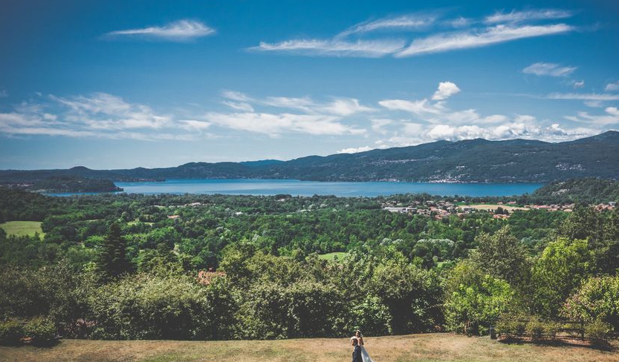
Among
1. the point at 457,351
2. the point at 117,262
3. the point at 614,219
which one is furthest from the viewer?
the point at 117,262

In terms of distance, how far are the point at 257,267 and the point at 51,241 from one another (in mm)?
49300

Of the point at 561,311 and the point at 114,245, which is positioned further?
the point at 114,245

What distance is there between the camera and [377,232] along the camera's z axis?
3129 inches

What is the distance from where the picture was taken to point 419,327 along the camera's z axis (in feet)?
68.7

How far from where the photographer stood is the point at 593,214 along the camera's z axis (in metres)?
33.1

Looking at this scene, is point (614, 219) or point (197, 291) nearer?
point (197, 291)

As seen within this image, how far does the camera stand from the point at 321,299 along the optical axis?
67.1ft

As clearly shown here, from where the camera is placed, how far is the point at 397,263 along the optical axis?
25615 millimetres

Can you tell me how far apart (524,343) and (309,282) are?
10.7 meters

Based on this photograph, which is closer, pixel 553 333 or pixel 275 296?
pixel 553 333

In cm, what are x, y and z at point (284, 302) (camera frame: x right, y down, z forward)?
(-144, 687, 2025)

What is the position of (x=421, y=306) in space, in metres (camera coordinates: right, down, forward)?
(6.55, 7.40, 21.17)

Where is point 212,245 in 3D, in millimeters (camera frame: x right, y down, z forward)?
(-17536, 11784, 64628)

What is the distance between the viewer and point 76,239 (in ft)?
230

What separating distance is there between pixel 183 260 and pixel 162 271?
37.9 feet

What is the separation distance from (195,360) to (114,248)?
23799 mm

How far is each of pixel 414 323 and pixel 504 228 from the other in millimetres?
15204

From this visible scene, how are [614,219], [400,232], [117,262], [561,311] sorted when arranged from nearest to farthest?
[561,311] → [614,219] → [117,262] → [400,232]

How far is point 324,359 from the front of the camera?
598 inches

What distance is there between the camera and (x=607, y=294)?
1667 centimetres

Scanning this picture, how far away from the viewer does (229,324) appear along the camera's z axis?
2073 cm

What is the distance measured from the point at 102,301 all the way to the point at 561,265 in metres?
27.0
